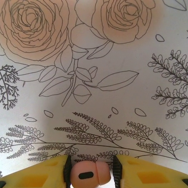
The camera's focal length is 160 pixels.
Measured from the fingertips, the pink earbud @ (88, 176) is 0.010 meters away.
